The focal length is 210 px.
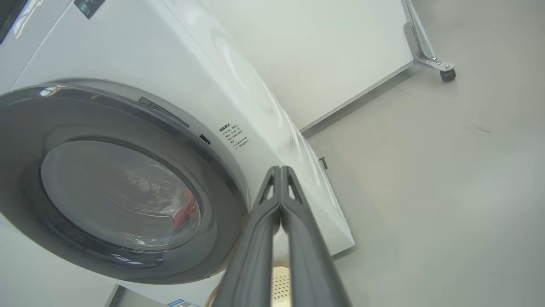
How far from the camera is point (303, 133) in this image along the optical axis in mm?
1089

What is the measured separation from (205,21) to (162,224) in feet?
1.517

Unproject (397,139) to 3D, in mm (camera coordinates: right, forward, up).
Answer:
(436, 716, 104)

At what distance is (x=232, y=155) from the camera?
361 millimetres

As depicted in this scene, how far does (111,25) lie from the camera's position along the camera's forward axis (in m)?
0.264

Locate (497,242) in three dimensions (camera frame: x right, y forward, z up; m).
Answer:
(0.427, 0.372, -0.139)

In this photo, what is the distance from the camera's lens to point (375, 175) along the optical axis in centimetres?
66.8

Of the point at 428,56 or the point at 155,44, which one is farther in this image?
the point at 428,56

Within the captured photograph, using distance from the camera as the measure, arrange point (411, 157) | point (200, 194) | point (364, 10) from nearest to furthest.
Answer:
1. point (200, 194)
2. point (411, 157)
3. point (364, 10)

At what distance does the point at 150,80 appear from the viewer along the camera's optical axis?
30.0 cm

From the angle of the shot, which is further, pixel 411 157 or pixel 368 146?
pixel 368 146

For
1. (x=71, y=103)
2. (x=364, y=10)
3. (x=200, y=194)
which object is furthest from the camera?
(x=364, y=10)

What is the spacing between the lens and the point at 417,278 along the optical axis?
1.361ft

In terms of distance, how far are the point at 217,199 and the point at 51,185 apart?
333mm

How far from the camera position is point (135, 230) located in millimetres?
493

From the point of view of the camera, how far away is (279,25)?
0.777m

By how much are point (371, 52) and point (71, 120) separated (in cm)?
96.6

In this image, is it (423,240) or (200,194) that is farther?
(423,240)

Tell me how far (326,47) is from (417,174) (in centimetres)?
58.6

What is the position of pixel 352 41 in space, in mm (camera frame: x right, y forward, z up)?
(319, 811, 500)

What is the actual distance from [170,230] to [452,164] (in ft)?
2.397

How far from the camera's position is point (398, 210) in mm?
540

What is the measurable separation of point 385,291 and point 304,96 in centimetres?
76.7
